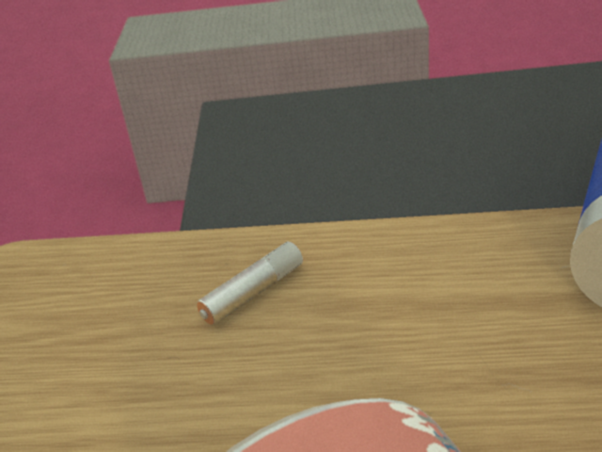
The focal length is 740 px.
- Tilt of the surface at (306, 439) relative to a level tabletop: 1 degree
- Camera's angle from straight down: 54 degrees
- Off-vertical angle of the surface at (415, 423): 49 degrees
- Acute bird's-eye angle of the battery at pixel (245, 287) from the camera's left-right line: 44 degrees
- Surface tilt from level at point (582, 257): 90 degrees
